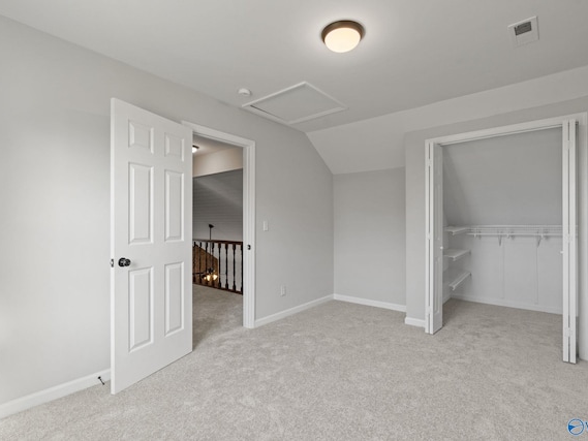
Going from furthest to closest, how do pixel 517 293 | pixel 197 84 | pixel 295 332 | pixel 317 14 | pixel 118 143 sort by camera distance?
pixel 517 293
pixel 295 332
pixel 197 84
pixel 118 143
pixel 317 14

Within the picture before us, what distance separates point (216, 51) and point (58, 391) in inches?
102

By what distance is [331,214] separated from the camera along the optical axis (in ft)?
15.6

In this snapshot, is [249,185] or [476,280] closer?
[249,185]

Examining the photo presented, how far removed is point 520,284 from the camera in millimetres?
4162

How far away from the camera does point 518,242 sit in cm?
422

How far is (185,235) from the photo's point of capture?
2.73 m

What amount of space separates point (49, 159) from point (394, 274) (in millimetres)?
3841

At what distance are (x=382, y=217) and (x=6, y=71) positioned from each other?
3.94 meters

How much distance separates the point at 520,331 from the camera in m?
3.26

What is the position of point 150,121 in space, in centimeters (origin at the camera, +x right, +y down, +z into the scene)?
(-109, -76, 240)

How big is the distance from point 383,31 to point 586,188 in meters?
2.14

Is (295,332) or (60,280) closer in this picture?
(60,280)

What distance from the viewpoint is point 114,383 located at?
215 centimetres

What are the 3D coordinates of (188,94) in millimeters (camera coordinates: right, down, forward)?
(-962, -1152, 2878)

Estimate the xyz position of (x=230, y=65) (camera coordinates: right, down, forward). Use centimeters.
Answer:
(-49, -121, 246)

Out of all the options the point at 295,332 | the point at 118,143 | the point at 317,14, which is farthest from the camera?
the point at 295,332

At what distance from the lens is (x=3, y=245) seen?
192 centimetres

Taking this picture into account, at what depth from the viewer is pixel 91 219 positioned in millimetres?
2278

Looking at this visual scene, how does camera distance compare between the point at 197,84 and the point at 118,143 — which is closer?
the point at 118,143

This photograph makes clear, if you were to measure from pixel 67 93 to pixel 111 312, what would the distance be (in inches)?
60.7

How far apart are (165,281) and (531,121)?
11.4 ft

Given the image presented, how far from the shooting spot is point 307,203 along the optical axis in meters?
4.26
